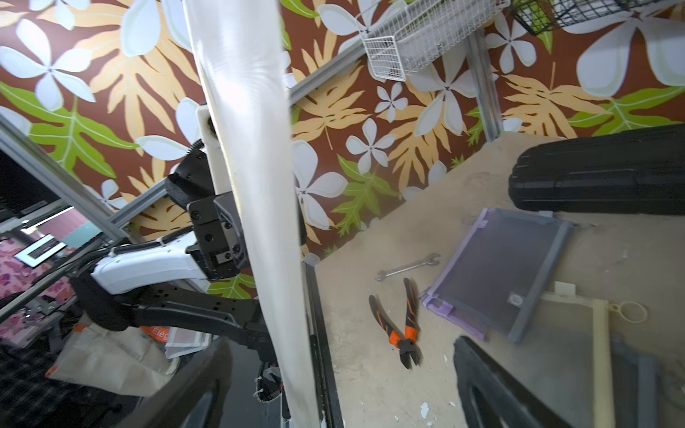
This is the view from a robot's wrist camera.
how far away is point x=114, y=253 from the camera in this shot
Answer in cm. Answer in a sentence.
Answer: Point x=114, y=253 is at a depth of 36.2 cm.
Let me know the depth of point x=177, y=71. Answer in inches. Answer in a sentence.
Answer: In camera coordinates, point x=177, y=71 has a depth of 20.4 in.
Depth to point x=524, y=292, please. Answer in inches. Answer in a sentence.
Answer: In camera coordinates, point x=524, y=292 has a depth of 14.7 in.
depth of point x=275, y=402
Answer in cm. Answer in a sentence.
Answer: Point x=275, y=402 has a depth from the camera of 46.4 cm.
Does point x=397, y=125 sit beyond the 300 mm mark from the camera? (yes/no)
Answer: yes
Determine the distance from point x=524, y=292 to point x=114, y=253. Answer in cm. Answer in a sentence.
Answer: The straight-line distance between point x=524, y=292 and point x=114, y=253 is 63.1 cm.
